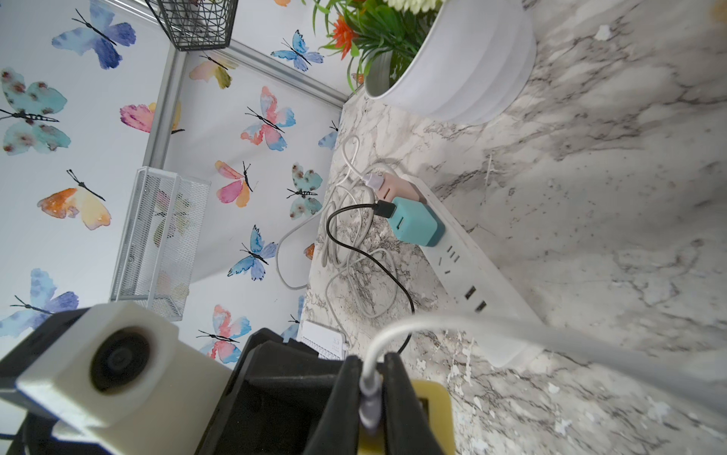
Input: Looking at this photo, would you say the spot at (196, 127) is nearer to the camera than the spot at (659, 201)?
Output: no
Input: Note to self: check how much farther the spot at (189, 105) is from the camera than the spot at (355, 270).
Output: 6.1 in
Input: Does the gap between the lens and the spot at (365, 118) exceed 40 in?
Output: no
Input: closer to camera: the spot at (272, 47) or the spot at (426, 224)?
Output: the spot at (426, 224)
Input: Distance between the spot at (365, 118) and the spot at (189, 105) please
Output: 16.9 in
